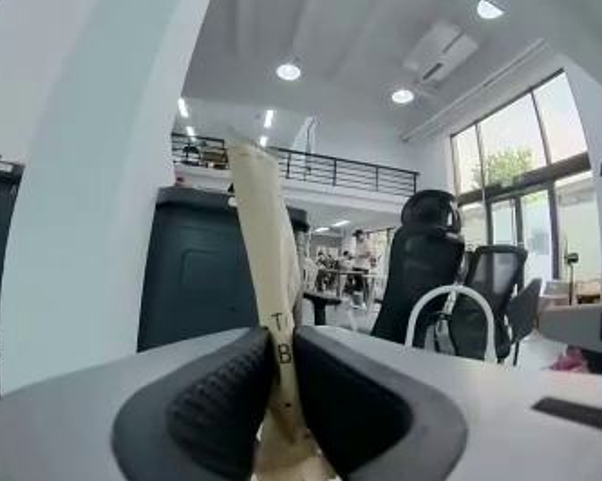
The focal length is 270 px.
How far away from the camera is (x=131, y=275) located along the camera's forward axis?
20.56 inches

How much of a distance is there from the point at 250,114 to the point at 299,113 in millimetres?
1132

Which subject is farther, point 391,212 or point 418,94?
point 391,212

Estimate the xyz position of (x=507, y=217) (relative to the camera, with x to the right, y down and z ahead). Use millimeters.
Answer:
(4163, -333, 4854)

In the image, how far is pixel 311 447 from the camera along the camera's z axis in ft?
0.351

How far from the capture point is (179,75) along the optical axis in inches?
23.36

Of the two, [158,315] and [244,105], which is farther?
[244,105]

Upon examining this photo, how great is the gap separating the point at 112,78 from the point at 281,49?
18.668 feet

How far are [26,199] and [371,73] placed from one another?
20.548 ft

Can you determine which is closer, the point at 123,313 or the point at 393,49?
the point at 123,313

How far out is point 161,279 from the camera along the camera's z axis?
26.61 inches

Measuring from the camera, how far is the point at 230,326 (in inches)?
29.53

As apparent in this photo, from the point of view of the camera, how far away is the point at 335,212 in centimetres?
636.3

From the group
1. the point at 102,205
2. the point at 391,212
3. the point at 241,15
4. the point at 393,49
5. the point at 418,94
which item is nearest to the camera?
the point at 102,205

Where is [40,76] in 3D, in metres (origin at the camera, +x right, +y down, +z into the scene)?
(-1.028, -0.611, 0.678)

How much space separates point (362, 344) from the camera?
0.305 ft

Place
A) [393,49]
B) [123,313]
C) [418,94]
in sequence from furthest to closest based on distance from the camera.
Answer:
[418,94]
[393,49]
[123,313]

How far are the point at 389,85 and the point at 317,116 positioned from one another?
1.806 metres

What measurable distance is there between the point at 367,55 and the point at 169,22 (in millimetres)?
5582

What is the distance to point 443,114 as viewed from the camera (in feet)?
17.332

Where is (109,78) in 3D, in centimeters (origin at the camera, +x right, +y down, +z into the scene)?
(-36.6, -30.0, 38.9)

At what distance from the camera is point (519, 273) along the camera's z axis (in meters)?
1.302

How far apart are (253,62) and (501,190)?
585.4cm
